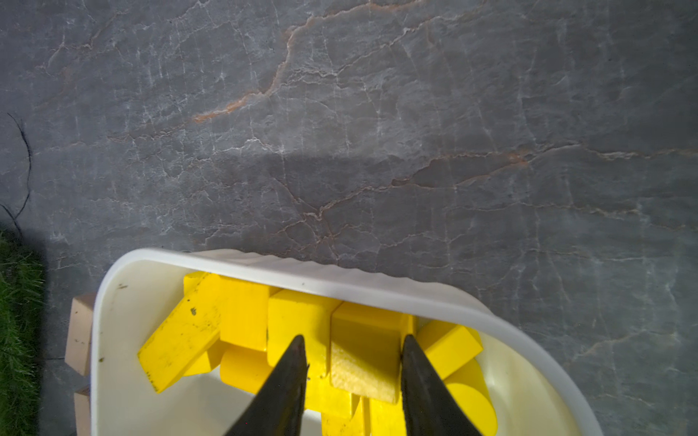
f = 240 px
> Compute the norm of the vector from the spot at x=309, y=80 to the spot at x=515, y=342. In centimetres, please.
About 17.3 cm.
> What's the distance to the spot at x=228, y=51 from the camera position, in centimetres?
About 18.9 cm.
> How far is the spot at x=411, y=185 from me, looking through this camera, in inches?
About 5.9 in.
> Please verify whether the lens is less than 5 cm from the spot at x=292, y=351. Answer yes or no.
No.
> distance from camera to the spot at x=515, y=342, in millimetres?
About 78 mm.
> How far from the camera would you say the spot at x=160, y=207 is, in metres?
About 0.215 m.
